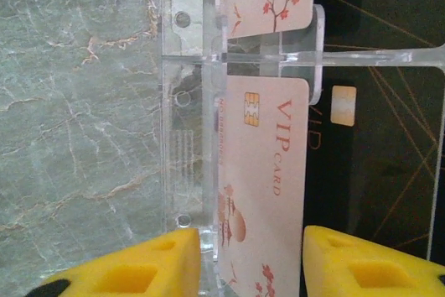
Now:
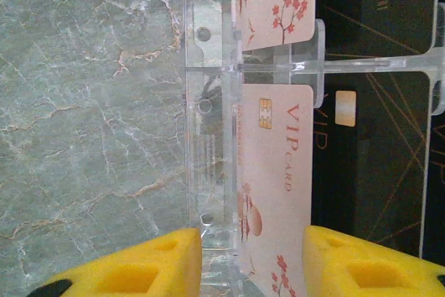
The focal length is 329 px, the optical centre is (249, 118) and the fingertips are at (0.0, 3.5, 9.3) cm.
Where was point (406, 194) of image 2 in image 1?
[412, 202]
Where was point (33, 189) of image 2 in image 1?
out of view
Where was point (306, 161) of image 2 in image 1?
[298, 163]
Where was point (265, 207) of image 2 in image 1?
[249, 211]
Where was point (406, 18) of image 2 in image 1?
[418, 6]
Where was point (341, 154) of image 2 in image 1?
[337, 156]
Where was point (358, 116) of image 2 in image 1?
[358, 114]
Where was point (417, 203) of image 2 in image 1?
[425, 212]
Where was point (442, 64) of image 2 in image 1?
out of view
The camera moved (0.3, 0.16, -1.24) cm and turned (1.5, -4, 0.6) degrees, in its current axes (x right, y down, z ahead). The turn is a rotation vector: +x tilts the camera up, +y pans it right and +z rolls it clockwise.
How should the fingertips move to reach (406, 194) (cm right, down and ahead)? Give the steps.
Same point in image 1: (412, 202)
Lens distortion: small
Corrected for the turn = (412, 202) rotated by (-1.5, 4, -0.6) degrees = (444, 213)
Disparity in x = 444 − 406 = 38 px
Pixels from centre = 444 − 249 = 195 px
Depth = (focal length × move right − pixels from centre × move ahead) / disparity = (329 × 0.3 − 195 × (-1.24)) / 38 = (98.7 − (-241.8)) / 38 = 340.5 / 38 = 9.0 cm
Right of the camera = (x − centre x) × depth / focal length = (406 − 249) × 9.0 / 329 = 4.3 cm
Down from the camera = (y − centre y) × depth / focal length = (194 − 118) × 9.0 / 329 = 2.1 cm
Offset = (right, down, depth) − fingertips = (4.3, 2.1, 9.0) − (0.0, 3.5, 9.3) = (4.3, -1.4, -0.3) cm
Would the fingertips close on that exact spot? maybe
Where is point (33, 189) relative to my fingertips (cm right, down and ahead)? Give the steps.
Same point in image 1: out of view, so can't triangulate
Depth by eye ≈ 17.8 cm
Right of the camera = (x − centre x) × depth / focal length = (33 − 249) × 17.8 / 329 = -11.7 cm
Down from the camera = (y − centre y) × depth / focal length = (189 − 118) × 17.8 / 329 = 3.8 cm
Offset = (right, down, depth) − fingertips = (-11.7, 3.8, 17.8) − (0.0, 3.5, 9.3) = (-11.7, 0.3, 8.5) cm
Would the fingertips close on that exact spot? no
